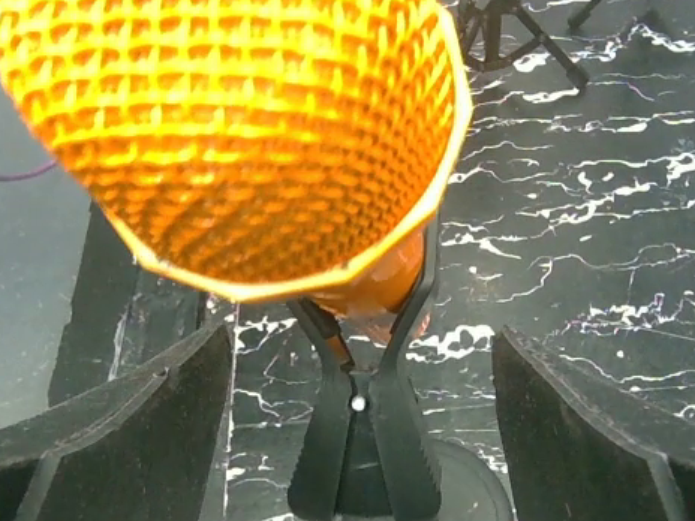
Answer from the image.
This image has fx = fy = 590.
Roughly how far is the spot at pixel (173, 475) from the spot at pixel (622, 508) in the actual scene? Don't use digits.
three inches
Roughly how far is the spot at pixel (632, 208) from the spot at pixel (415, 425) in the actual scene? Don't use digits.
sixteen inches
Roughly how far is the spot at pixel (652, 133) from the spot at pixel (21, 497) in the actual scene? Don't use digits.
twenty-two inches
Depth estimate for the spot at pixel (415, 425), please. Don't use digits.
six inches
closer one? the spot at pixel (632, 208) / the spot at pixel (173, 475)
the spot at pixel (173, 475)
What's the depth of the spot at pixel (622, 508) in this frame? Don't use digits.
three inches
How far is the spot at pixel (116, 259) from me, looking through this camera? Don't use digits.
twenty-one inches
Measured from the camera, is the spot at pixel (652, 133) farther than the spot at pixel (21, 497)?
yes
